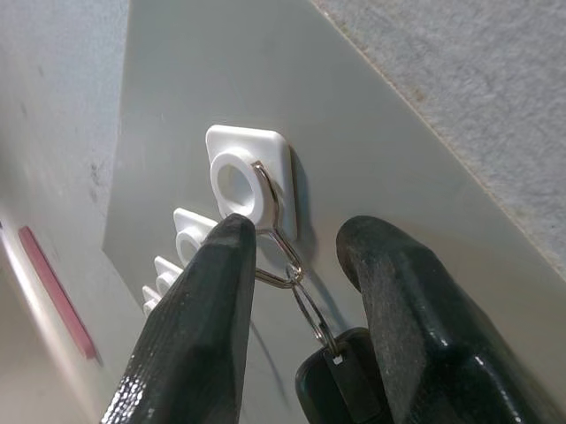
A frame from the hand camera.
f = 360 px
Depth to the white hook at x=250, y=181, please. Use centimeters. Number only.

12.2

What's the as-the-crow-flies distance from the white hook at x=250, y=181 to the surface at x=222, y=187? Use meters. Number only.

0.020

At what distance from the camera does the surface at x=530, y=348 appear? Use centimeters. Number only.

8.5

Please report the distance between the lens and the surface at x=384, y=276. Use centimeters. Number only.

7.9

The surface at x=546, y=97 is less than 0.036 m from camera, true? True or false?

False

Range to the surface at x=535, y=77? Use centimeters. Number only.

7.0

